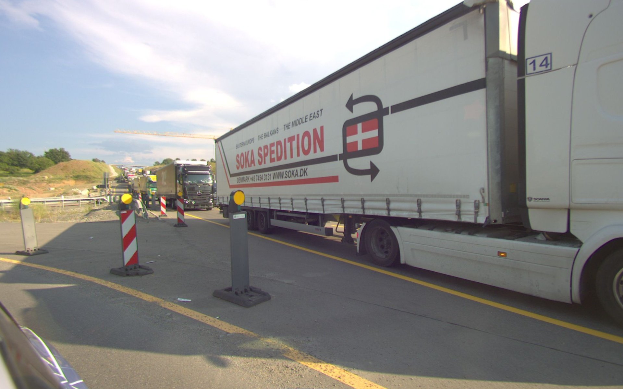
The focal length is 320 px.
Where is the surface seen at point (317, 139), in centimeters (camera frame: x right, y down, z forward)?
(27, -126, 781)

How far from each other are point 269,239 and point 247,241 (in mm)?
707

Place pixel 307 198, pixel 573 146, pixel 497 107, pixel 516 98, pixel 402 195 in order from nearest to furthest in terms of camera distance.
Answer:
pixel 573 146, pixel 516 98, pixel 497 107, pixel 402 195, pixel 307 198

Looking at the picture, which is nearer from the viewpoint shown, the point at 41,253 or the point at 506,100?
the point at 506,100

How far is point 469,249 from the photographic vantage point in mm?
4544

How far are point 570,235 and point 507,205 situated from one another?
28.4 inches

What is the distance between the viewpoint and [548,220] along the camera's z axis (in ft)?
12.7

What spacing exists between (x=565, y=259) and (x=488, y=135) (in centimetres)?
178

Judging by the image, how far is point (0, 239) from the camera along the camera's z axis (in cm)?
1226

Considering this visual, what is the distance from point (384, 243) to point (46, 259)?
8.07 metres

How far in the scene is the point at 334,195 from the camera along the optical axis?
729 cm

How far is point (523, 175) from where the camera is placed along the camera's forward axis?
4003 millimetres

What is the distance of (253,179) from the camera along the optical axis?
1143 centimetres

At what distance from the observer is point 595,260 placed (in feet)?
11.1

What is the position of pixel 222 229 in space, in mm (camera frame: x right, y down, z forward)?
(-3516, 1450, 13513)

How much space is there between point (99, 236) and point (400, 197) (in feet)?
37.7

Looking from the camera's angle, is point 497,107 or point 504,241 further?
point 497,107

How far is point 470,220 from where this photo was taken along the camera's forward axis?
4.50 m

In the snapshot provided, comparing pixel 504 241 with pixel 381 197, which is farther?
pixel 381 197

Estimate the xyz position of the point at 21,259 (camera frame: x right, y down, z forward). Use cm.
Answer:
(-722, 162, 819)

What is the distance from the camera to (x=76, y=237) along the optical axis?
1219 centimetres

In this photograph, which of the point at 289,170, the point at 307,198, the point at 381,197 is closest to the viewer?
the point at 381,197

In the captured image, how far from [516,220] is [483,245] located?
1.70 ft
